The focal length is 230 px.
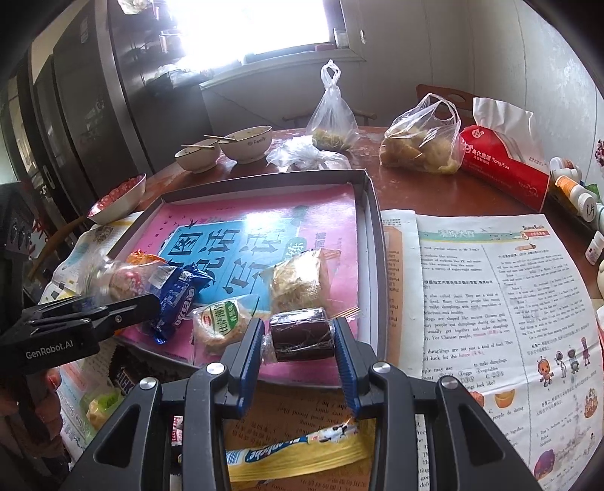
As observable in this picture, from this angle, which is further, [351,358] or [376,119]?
[376,119]

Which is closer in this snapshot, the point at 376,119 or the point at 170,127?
the point at 170,127

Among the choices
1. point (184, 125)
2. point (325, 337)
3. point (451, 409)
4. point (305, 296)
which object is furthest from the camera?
point (184, 125)

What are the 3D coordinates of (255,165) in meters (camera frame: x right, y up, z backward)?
(-0.086, 0.195, -0.421)

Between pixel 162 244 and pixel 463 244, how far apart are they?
1.140ft

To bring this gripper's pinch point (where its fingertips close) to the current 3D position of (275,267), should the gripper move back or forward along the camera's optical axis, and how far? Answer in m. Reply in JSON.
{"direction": "forward", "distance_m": 0.024}

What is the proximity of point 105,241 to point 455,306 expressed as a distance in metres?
0.536

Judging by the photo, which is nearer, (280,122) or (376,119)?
(376,119)

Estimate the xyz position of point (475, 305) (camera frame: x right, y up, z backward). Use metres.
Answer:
(0.144, -0.033, -0.147)

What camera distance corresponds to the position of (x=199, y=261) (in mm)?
219

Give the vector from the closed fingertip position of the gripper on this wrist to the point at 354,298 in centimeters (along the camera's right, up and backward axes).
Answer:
(3.8, 1.3, -3.0)

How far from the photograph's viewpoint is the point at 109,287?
0.148 meters

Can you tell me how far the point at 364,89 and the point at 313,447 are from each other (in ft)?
4.316

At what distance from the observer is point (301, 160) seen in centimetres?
31.8

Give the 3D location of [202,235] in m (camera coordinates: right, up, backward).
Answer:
(-0.113, 0.034, -0.252)

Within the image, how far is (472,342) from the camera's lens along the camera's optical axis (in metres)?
0.128

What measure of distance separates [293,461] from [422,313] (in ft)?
0.429

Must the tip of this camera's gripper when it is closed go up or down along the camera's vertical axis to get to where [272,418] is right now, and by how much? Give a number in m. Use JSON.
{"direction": "down", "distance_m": 0.059}

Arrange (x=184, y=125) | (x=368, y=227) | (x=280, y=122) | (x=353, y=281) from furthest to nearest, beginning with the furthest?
(x=280, y=122), (x=184, y=125), (x=368, y=227), (x=353, y=281)

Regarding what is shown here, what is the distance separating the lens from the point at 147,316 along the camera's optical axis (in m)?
0.137

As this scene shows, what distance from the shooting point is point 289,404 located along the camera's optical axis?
126 mm

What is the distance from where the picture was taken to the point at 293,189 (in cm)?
27.1

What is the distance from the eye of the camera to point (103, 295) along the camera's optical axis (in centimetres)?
14.5

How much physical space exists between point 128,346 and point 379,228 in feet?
0.721

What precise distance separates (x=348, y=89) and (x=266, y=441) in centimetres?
131.9

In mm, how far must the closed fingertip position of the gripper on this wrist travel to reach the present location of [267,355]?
26

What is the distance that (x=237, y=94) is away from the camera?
1.011m
